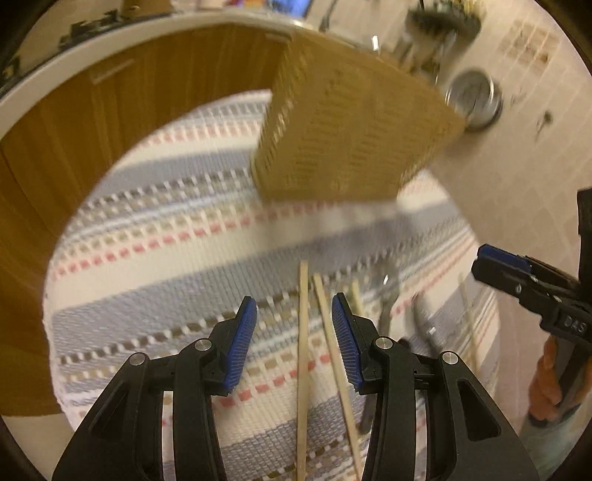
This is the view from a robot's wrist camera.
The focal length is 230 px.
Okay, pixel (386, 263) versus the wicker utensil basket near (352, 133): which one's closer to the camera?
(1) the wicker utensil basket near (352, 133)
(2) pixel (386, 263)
1
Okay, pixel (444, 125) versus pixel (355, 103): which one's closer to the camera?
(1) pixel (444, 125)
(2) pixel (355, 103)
2
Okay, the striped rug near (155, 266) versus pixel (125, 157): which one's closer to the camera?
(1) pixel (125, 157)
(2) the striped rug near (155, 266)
2
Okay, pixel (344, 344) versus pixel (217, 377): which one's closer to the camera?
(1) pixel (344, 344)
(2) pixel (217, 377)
2
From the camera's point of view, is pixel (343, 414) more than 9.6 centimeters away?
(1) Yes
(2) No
1
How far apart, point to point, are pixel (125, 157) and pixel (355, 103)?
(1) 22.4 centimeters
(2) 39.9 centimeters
1
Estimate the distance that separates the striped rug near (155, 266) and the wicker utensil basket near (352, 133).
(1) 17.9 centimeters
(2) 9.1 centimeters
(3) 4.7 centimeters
1
